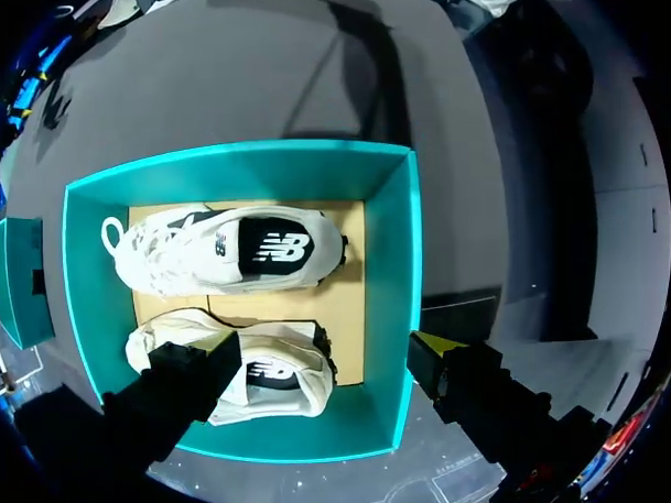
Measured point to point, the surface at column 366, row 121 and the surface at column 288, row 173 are 18.1 centimetres apart.
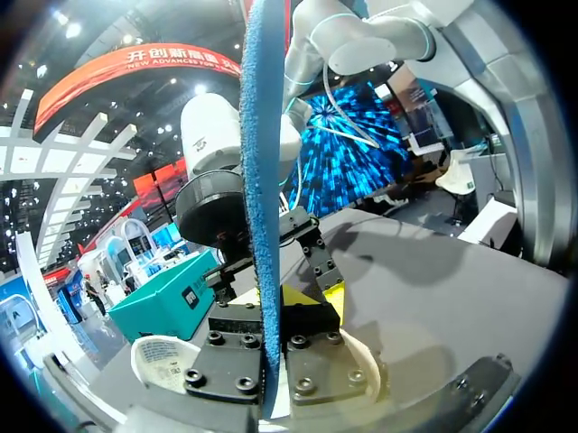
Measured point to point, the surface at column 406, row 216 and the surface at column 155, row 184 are 705.8 centimetres apart.
